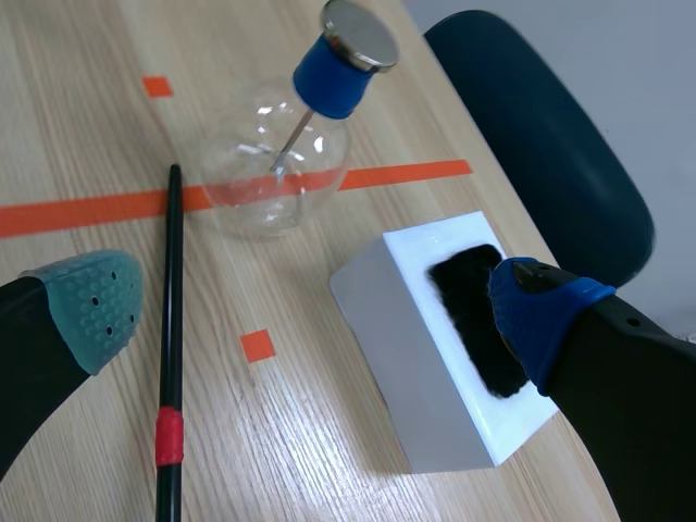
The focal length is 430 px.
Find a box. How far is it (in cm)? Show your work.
Location: (409, 338)
Endpoints: (399, 230), (503, 463)
Apparent span = sqrt((503 - 399)^2 + (463 - 230)^2) = 255 px
Physical span ≈ 15.3 cm
Distance = focal length * physical span / apparent span = 430 * 15.3 / 255 = 25.8 cm
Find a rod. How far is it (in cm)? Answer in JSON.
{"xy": [171, 325], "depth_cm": 24.3}
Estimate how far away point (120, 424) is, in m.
0.23
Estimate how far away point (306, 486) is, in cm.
25.9
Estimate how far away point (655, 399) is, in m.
0.07
